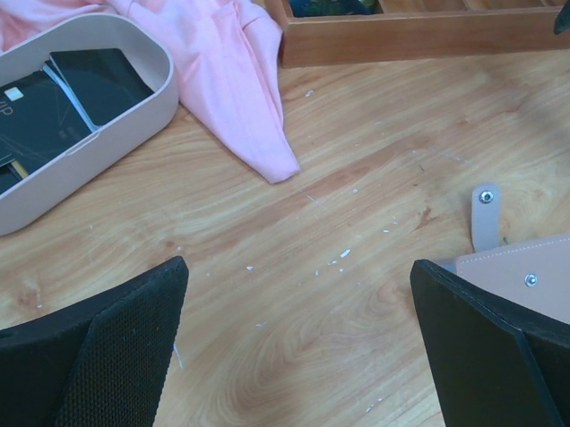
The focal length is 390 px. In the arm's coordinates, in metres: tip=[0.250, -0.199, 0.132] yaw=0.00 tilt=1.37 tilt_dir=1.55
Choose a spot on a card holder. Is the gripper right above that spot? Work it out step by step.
Card holder: at (543, 272)
Going straight down, the gripper lands at: (279, 332)
Gap right in the image ≈ 0.166 m
Gap up in the image ≈ 0.035 m
Image right, in the arm's axes = (cos(yaw), sin(yaw)) = (cos(0.00), sin(0.00)) = (1.000, 0.000)
Image up, in the arm's axes = (-sin(yaw), cos(yaw)) = (0.000, 1.000)
Move = gap right × image right + gap up × image up = 0.166 × (1.000, 0.000) + 0.035 × (0.000, 1.000) = (0.166, 0.035) m
New position = tip + move = (0.250, -0.199) + (0.166, 0.035) = (0.416, -0.164) m
Length of the move = √(0.166² + 0.035²) = 0.170 m
Lined up (within 0.02 m)? 0.170 ≥ 0.02, so no
